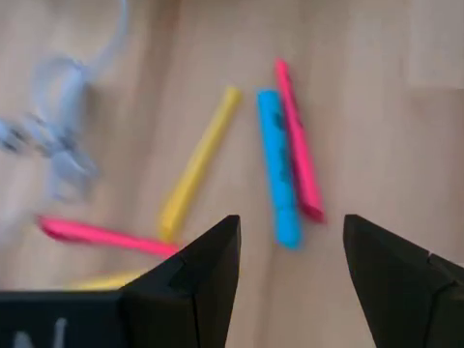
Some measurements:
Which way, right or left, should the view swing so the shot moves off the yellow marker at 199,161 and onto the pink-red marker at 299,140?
Right.

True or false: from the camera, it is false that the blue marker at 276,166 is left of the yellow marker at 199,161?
True.

